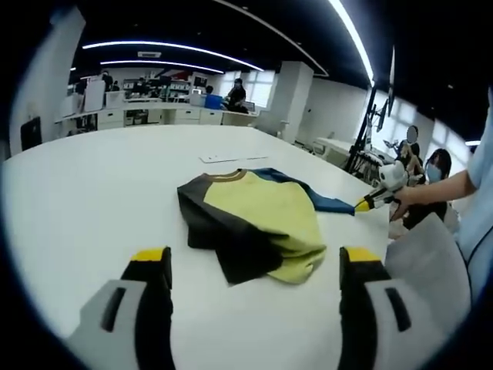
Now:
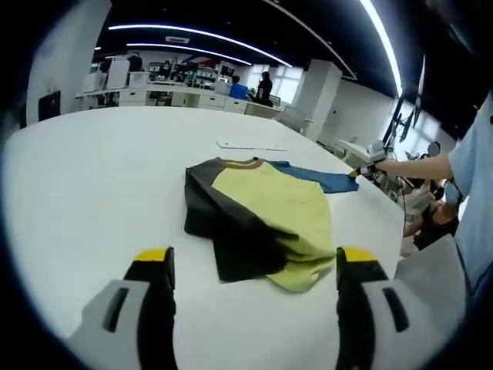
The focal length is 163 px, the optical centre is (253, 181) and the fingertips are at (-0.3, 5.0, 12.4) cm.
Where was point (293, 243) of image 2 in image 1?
[284, 242]
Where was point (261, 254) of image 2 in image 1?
[259, 256]
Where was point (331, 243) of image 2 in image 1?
[320, 238]
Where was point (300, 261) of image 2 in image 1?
[294, 257]
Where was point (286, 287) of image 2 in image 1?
[285, 280]
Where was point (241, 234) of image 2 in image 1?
[239, 241]
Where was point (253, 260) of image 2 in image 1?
[253, 262]
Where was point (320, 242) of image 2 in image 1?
[310, 238]
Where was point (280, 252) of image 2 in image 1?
[275, 252]
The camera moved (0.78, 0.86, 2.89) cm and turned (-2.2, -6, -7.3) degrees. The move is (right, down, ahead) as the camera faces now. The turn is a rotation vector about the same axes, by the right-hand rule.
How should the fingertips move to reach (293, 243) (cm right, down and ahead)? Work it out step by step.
Same point in image 1: (284, 242)
Lens distortion: small
Corrected for the turn = (284, 242) rotated by (2.2, 6, 7.3) degrees = (294, 241)
Shift in y = 241 - 243 = -2 px, too small to triangulate
Estimated depth ≈ 19.6 cm
Right of the camera ≈ 5.1 cm
Down from the camera ≈ 8.1 cm
From the fingertips = (right, down, depth) - fingertips = (5.1, 8.1, 19.6) - (-0.3, 5.0, 12.4) = (5.4, 3.1, 7.2) cm
If I closed now, would that point be between the fingertips? no
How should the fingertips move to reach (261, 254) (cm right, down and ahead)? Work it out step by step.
Same point in image 1: (259, 256)
Lens distortion: small
Corrected for the turn = (259, 256) rotated by (2.2, 6, 7.3) degrees = (267, 250)
Shift in x = 267 - 261 = 6 px, too small to triangulate
Estimated depth ≈ 20.4 cm
Right of the camera ≈ 1.0 cm
Down from the camera ≈ 10.0 cm
From the fingertips = (right, down, depth) - fingertips = (1.0, 10.0, 20.4) - (-0.3, 5.0, 12.4) = (1.3, 5.0, 8.0) cm
If I closed now, would that point be between the fingertips? no
